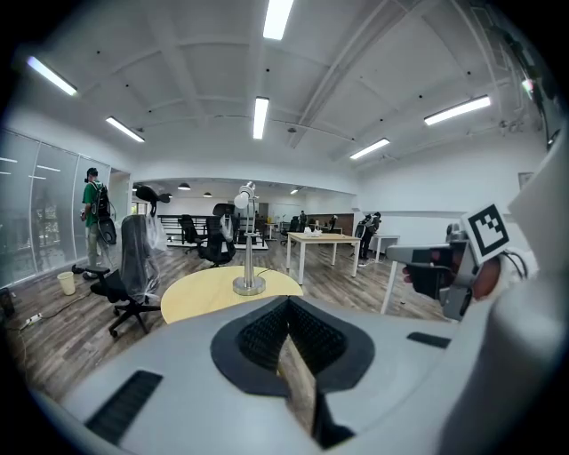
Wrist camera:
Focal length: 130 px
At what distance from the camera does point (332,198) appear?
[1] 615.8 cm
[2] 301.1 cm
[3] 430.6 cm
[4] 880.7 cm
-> 1
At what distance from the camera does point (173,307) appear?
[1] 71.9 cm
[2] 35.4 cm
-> 2
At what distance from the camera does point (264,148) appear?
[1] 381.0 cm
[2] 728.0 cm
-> 1
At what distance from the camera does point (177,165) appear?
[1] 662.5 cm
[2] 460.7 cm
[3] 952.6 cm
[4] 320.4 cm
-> 4
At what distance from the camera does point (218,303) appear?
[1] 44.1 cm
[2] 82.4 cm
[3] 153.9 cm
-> 1
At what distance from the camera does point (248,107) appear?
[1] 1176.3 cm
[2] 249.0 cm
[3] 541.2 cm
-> 2
